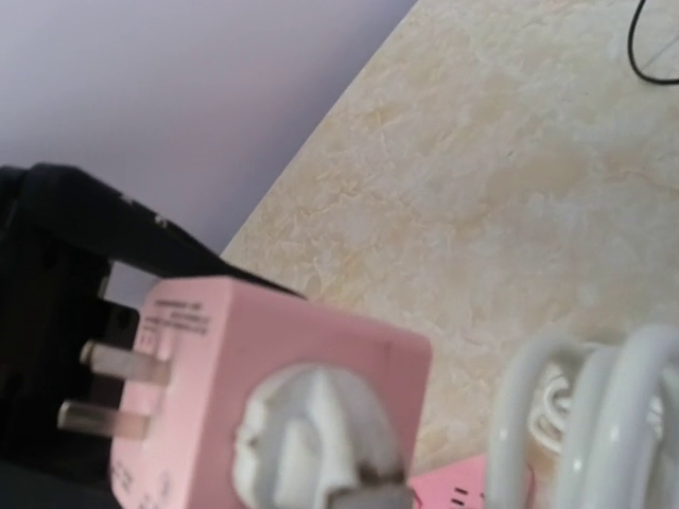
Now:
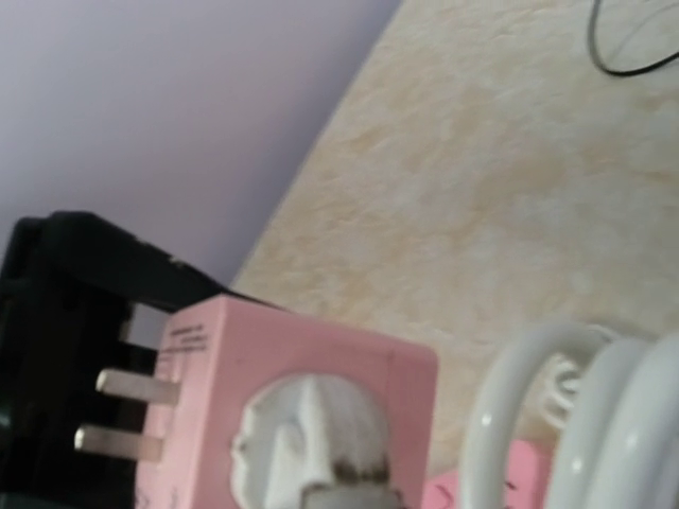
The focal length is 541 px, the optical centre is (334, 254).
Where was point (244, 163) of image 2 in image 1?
[251, 124]
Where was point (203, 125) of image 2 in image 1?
[213, 80]
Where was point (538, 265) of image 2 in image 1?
[544, 269]
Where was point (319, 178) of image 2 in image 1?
[327, 149]
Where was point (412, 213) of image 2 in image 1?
[418, 197]
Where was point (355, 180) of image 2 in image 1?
[364, 156]
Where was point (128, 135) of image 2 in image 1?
[135, 81]
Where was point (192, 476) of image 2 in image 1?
moved
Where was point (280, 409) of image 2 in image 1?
moved
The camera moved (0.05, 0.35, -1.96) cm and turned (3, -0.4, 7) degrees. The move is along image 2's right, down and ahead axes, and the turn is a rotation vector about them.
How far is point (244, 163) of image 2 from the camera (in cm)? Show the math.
Match in image 1: (251, 124)
Lens distortion: small
Corrected for the turn = (251, 124) rotated by (-3, 0.4, -7) degrees = (242, 164)
Shift in x = 242 − 244 = -2 px, too small to triangulate
Depth by eye ≈ 66.2 cm
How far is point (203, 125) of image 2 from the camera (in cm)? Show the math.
Match in image 1: (213, 80)
Lens distortion: too large to triangulate
Depth by eye ≈ 62.0 cm
